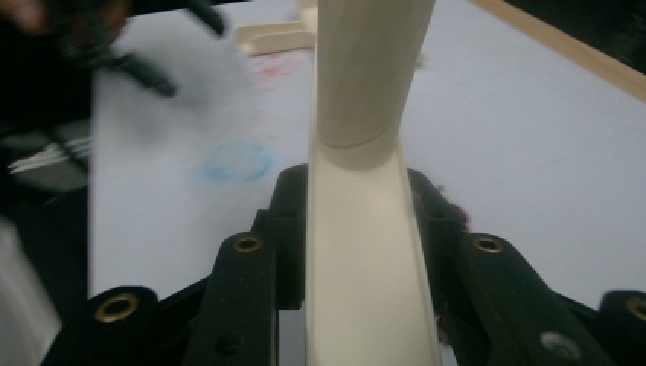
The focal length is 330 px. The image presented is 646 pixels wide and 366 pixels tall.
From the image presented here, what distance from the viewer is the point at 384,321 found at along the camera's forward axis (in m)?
0.070

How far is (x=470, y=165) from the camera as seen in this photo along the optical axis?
26.2 centimetres

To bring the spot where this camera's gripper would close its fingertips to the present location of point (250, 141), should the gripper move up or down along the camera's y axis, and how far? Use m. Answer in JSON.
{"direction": "up", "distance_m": 0.041}

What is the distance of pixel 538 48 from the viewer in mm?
392

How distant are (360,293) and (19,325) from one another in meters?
0.255

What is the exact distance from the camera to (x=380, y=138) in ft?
0.310

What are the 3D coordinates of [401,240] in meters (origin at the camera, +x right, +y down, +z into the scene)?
(0.019, 0.014, 0.081)

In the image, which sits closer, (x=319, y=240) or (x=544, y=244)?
(x=319, y=240)

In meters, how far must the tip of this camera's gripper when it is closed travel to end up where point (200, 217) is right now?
0.146

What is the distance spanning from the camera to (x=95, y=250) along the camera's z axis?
8.13 inches

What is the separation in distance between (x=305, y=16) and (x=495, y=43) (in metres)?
0.232

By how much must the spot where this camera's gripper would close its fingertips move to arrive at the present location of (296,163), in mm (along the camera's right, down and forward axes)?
(-29, -21, 146)

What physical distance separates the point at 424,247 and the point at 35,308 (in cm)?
26.8

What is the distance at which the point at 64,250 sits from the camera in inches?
9.97

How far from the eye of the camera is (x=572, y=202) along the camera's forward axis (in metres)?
0.241

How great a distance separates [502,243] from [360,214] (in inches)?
1.30

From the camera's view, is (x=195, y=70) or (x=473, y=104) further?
(x=195, y=70)

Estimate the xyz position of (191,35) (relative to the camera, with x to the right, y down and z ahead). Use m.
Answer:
(-0.154, -0.172, 0.386)

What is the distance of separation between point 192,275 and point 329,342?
0.504 feet

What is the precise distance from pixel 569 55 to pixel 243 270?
1.586 ft

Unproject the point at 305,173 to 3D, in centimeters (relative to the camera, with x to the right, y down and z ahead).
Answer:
(-0.5, -0.3, 10.6)

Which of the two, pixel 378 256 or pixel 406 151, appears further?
pixel 406 151

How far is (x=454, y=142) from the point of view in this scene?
10.99 inches

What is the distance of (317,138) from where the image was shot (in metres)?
0.104

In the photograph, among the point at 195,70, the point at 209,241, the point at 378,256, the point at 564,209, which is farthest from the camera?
the point at 195,70

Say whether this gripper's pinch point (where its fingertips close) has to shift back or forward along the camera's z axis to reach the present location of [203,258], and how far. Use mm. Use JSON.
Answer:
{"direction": "forward", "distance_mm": 92}

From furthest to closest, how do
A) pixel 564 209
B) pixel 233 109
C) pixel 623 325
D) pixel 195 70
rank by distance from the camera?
pixel 195 70 → pixel 233 109 → pixel 564 209 → pixel 623 325
